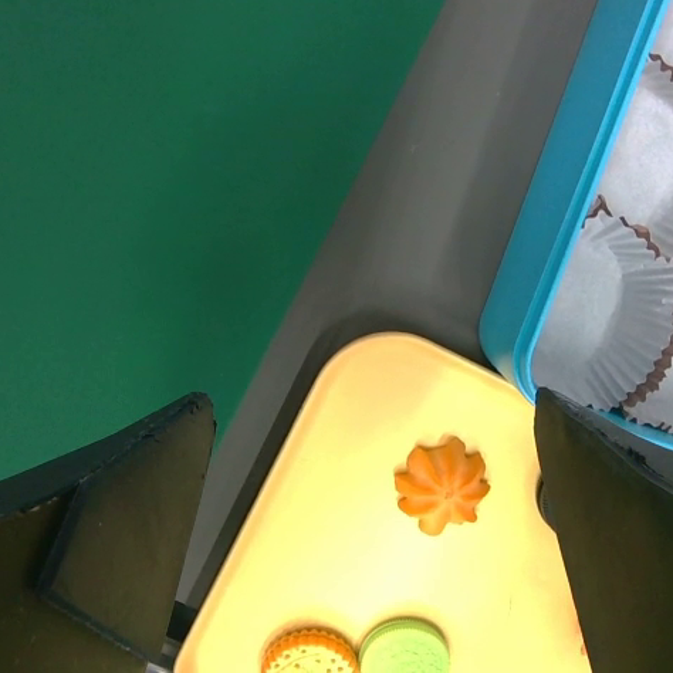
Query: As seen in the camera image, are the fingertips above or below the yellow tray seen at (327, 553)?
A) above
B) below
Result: A) above
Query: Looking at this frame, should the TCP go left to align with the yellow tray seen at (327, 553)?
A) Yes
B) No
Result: A) Yes
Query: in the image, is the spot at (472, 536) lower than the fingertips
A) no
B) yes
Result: B) yes
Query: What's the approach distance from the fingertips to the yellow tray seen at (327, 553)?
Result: 0.7 centimetres
